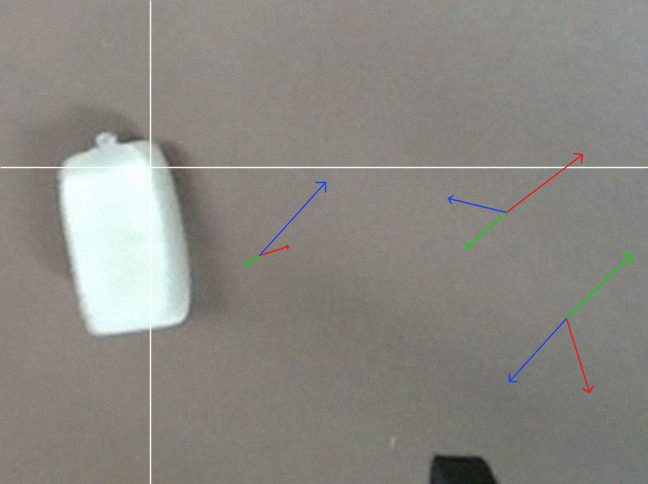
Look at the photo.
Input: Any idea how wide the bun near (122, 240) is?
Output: The bun near (122, 240) is approximately 4.0cm in width.
